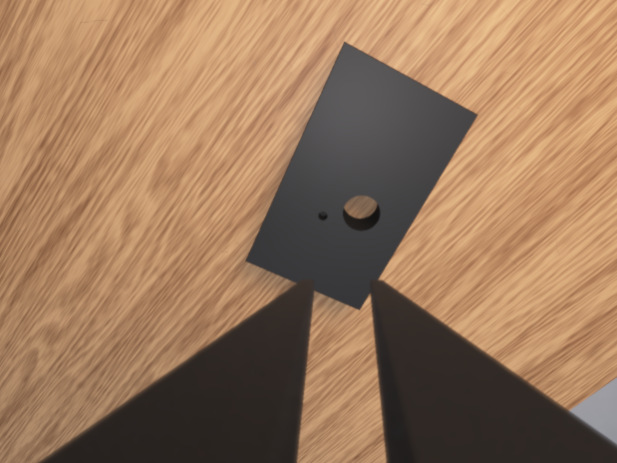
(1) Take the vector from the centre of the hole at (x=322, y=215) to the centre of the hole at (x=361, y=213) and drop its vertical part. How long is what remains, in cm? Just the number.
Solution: 2
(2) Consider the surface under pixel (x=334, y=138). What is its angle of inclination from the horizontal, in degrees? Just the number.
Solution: 0
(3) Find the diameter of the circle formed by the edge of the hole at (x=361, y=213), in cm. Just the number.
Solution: 2
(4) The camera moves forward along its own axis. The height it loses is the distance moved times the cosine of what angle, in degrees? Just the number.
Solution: 23
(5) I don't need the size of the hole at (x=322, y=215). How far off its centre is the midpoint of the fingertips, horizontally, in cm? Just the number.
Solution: 2
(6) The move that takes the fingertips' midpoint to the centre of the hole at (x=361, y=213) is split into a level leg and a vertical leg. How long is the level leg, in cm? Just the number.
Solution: 2
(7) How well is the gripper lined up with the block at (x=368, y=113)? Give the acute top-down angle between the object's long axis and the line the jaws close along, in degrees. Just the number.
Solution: 64
